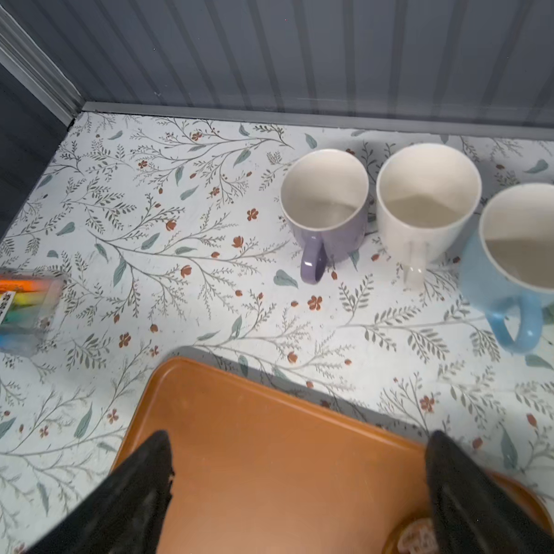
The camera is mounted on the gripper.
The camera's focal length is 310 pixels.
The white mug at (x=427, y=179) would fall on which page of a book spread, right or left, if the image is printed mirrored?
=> left
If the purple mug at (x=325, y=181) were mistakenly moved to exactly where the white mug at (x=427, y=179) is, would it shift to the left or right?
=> right
